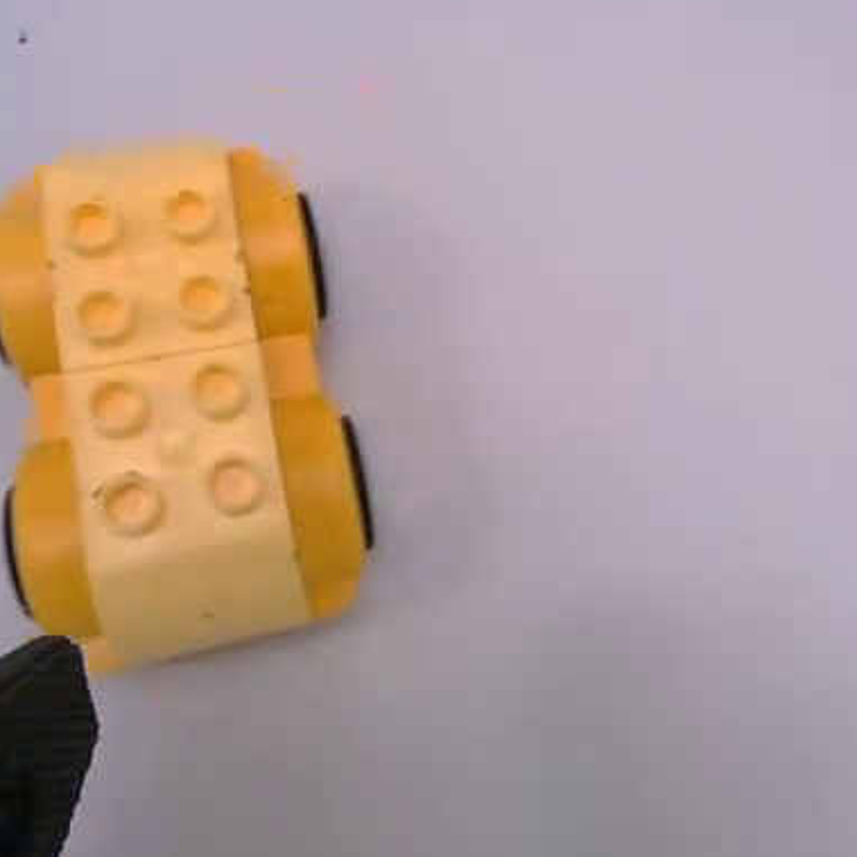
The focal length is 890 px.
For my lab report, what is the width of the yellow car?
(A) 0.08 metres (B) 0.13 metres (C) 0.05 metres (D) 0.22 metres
(C)
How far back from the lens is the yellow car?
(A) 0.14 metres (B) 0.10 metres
(A)
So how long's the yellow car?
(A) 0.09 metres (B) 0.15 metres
(A)
